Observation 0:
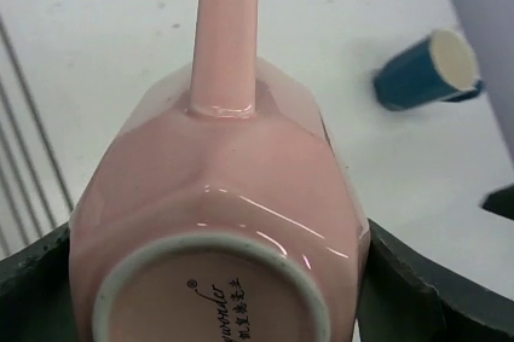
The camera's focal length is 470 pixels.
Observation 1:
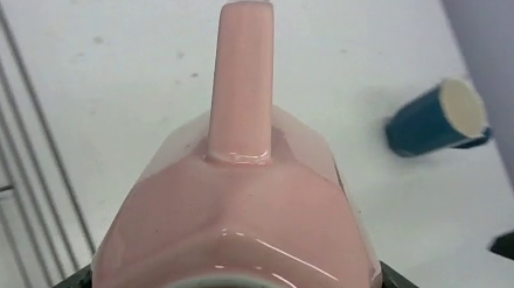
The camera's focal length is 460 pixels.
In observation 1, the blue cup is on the right.
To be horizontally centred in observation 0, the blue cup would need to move left.
